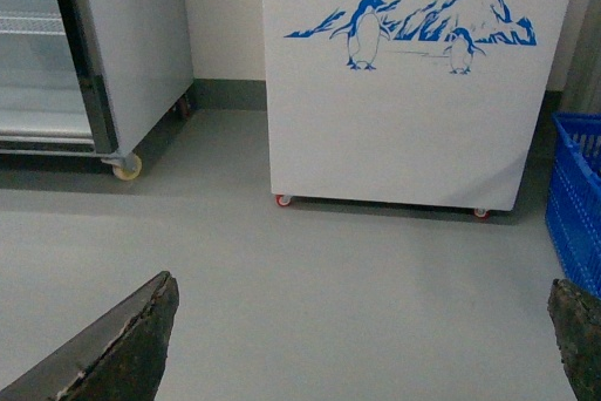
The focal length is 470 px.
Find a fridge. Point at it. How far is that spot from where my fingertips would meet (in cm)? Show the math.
Where the fingertips would meet: pixel (361, 293), depth ≈ 10.2 cm
Fridge: pixel (412, 20), depth ≈ 78.9 cm
Ahead = object depth - fingertip depth = 78.9 - 10.2 = 68.7 cm
Right of the fingertips ≈ 14.7 cm
Down from the fingertips ≈ -31.6 cm
Distance = √(ahead² + right² + down²) = √(68.7² + 14.7² + (-31.6)²) = 77.0 cm
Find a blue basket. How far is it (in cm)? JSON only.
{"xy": [595, 208], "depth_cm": 73.8}
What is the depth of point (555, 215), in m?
0.847
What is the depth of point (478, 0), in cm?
76.0
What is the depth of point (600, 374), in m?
0.083
